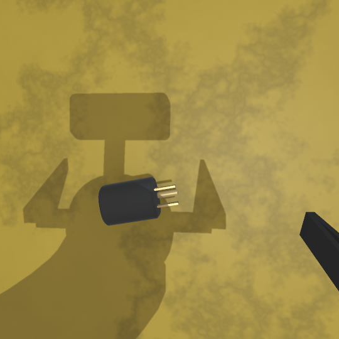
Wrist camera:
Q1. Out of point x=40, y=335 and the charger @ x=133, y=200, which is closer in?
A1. The charger @ x=133, y=200 is closer to the camera.

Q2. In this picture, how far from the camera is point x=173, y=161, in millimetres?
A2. Approximately 240 millimeters.

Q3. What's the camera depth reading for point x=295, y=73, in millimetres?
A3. 229 millimeters, roughly.

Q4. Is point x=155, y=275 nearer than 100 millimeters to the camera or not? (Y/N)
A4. N

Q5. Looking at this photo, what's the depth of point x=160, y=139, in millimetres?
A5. About 240 millimeters from the camera.

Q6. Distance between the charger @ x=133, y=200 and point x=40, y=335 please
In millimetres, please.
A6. Best guess: 162 millimeters.

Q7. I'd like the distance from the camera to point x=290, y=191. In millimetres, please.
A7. The camera is 236 millimeters from point x=290, y=191.

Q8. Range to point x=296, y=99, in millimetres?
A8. I'd say 231 millimeters.

